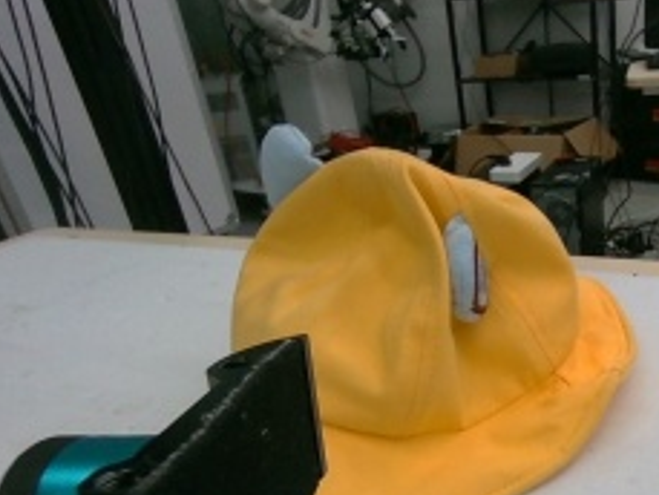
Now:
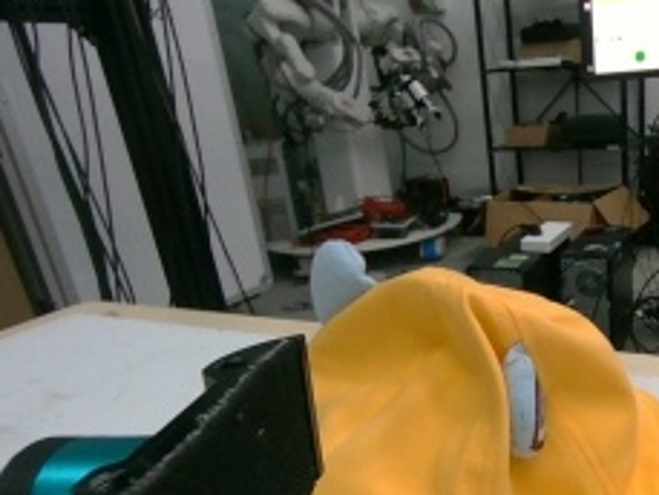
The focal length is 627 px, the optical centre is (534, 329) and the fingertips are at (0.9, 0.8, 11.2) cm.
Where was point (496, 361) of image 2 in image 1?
[437, 229]
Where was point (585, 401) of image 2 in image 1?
[526, 274]
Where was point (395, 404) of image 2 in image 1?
[344, 274]
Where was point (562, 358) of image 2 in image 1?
[503, 232]
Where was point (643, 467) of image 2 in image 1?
[585, 341]
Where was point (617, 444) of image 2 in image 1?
[557, 314]
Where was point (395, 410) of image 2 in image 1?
[344, 279]
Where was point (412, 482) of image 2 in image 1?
[361, 339]
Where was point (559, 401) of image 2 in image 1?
[501, 274]
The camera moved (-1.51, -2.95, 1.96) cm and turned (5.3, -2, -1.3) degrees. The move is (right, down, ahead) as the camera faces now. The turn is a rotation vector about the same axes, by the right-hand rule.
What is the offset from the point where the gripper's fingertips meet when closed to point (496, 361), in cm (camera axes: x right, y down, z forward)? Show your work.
In image 1: (437, 229)
Lens distortion: small
Without the rotation = (437, 229) rotated by (-5.3, 2, 1.3) degrees = (462, 286)
Parallax in y = 286 - 361 = -75 px
Pixels from centre = 286 - 329 = -43 px
Depth = (focal length * move down - pixels from centre * move ahead) / parallax = (627 * (-2.95) - (-43) * 1.96) / (-75) = (-1849.65 - (-84.28)) / (-75) = -1765.37 / (-75) = 23.5 cm
Right of the camera = (x - centre x) * depth / focal length = (496 - 534) * 23.5 / 627 = -1.4 cm
Down from the camera = (y - centre y) * depth / focal length = (361 - 329) * 23.5 / 627 = 1.2 cm
From the fingertips = (right, down, depth) - fingertips = (-1.4, 1.2, 23.5) - (0.9, 0.8, 11.2) = (-2.3, 0.4, 12.3) cm
If I closed now, would that point be between the fingertips? no
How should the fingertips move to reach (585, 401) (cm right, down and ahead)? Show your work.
In image 1: (526, 274)
Lens distortion: small
Without the rotation = (526, 274) rotated by (-5.3, 2, 1.3) degrees = (548, 332)
Parallax in y = 332 - 401 = -69 px
Pixels from centre = 332 - 329 = 3 px
Depth = (focal length * move down - pixels from centre * move ahead) / parallax = (627 * (-2.95) - 3 * 1.96) / (-69) = (-1849.65 - 5.88) / (-69) = -1855.53 / (-69) = 26.9 cm
Right of the camera = (x - centre x) * depth / focal length = (585 - 534) * 26.9 / 627 = 2.2 cm
Down from the camera = (y - centre y) * depth / focal length = (401 - 329) * 26.9 / 627 = 3.1 cm
From the fingertips = (right, down, depth) - fingertips = (2.2, 3.1, 26.9) - (0.9, 0.8, 11.2) = (1.3, 2.3, 15.7) cm
If I closed now, would that point be between the fingertips? no
